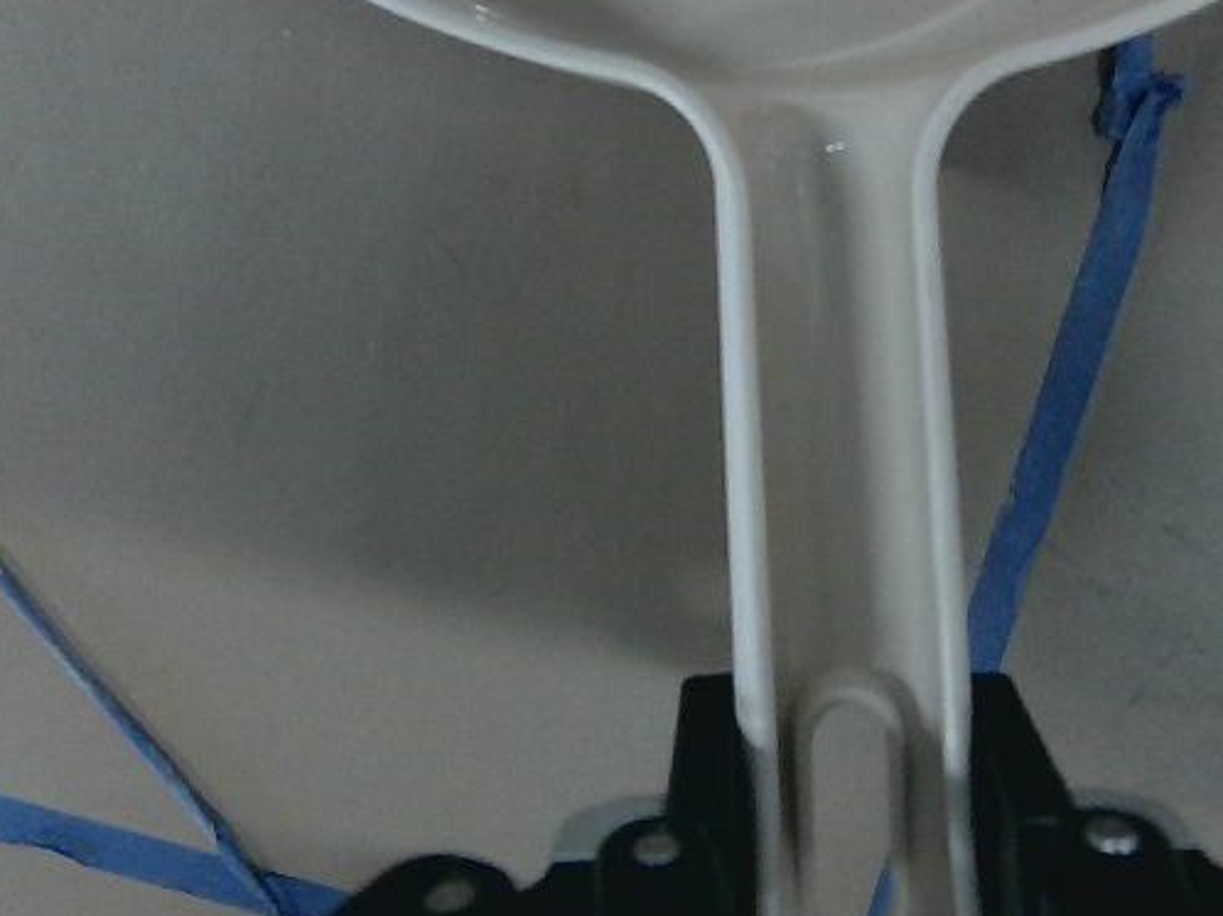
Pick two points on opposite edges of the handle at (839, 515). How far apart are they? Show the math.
Actual size ≈ 2.9 cm
Edges: (730, 519), (956, 511)
Size in the image = √((956 − 730)² + (519 − 511)²) = 226 px
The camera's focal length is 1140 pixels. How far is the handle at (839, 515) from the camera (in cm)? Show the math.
Depth = focal length × actual size / size in the image = 1140 × 2.9 / 226 = 14.6 cm
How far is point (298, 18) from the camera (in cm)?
21.7
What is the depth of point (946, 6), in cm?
21.7
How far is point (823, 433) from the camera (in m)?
0.157
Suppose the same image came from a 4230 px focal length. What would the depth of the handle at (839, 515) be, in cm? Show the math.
Depth = focal length × actual size / size in the image = 4230 × 2.9 / 226 = 54.3 cm
